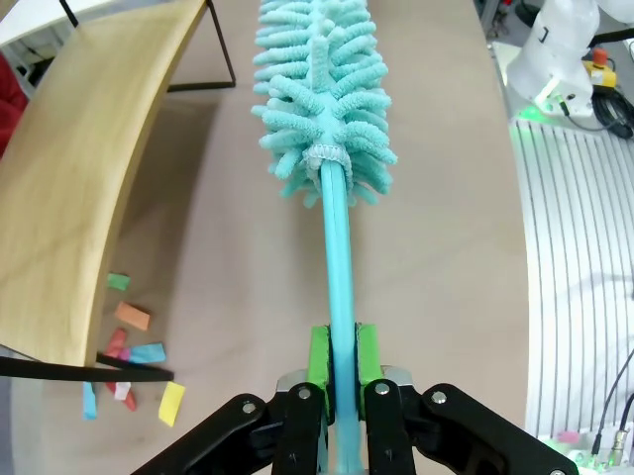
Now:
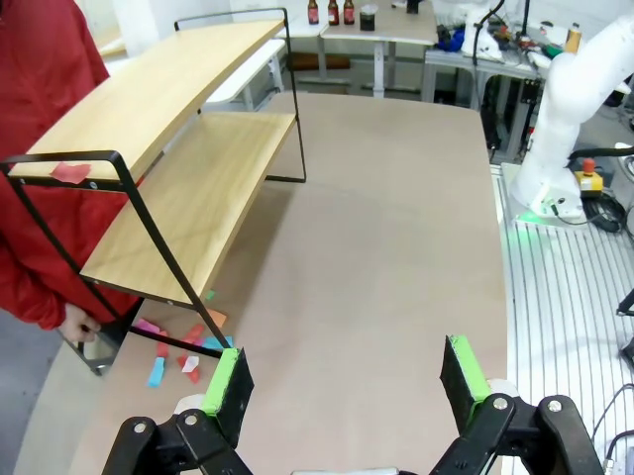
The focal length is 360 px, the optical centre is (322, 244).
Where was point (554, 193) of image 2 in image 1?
[563, 88]
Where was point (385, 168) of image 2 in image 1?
hidden
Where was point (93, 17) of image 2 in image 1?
out of view
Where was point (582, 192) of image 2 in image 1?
[594, 88]
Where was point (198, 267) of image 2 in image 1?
[73, 309]
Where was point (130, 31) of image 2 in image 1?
out of view
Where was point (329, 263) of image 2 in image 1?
[279, 214]
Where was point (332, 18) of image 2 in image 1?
out of view
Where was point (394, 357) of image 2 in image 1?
[384, 353]
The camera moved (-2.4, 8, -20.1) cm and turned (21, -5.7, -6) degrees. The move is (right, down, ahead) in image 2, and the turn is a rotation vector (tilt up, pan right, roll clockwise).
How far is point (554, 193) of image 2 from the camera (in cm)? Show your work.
Same point in image 1: (563, 88)
Lens distortion: too large to triangulate
Estimated depth: about 77.5 cm
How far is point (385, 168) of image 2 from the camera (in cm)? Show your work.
Same point in image 1: hidden, so can't triangulate
Estimated depth: about 75.5 cm
